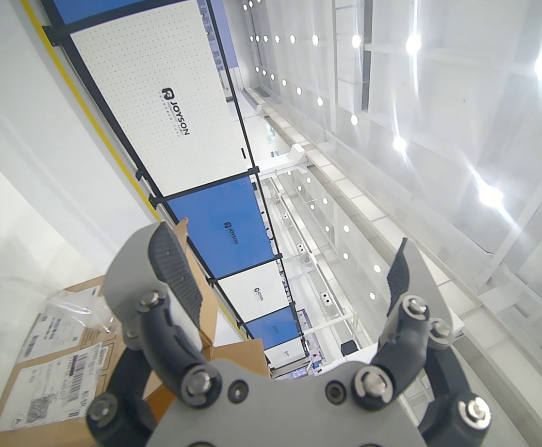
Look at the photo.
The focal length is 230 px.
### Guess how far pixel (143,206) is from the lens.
around 2.30 metres

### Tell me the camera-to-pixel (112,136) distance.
around 2.13 metres

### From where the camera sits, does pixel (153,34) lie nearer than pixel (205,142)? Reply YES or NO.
YES

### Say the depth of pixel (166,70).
around 1.92 metres

